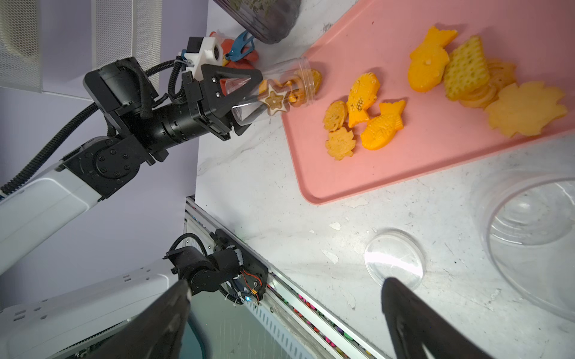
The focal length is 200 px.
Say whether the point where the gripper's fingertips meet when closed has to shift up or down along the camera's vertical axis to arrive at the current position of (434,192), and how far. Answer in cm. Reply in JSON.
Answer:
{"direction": "up", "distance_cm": 3.3}

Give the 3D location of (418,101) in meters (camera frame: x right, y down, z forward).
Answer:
(0.152, -0.078, 0.228)

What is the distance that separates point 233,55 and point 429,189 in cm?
43.2

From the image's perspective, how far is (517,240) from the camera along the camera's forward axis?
0.183 meters

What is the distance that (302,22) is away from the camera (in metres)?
0.335

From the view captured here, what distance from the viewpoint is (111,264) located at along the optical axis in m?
0.583

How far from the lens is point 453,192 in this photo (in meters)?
0.212

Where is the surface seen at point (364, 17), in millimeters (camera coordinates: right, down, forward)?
(106, -194, 265)

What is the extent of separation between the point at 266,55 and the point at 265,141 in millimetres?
157

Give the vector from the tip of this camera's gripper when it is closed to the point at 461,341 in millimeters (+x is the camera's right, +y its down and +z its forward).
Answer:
(52, -5, -36)

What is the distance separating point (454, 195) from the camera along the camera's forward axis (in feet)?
0.694

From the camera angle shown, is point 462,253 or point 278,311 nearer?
point 462,253

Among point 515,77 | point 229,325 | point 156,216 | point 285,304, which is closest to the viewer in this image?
point 515,77

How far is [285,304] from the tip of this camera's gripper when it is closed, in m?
0.345

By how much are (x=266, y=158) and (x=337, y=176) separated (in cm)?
16.1

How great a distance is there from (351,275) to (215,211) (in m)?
0.390

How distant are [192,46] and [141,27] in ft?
0.532

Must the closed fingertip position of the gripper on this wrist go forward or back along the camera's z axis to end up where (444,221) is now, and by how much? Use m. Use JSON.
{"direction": "forward", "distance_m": 0.123}

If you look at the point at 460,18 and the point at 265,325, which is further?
the point at 265,325

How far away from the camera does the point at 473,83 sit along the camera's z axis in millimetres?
175

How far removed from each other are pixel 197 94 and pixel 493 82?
30.8cm

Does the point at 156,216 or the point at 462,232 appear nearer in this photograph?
the point at 462,232

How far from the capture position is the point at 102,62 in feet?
1.437

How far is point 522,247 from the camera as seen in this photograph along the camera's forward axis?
18.1 centimetres

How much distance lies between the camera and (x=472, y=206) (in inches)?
7.97

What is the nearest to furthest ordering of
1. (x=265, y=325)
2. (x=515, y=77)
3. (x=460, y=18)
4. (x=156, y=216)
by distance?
(x=515, y=77) → (x=460, y=18) → (x=265, y=325) → (x=156, y=216)

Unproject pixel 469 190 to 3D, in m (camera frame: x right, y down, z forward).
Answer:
(0.188, 0.015, 0.204)
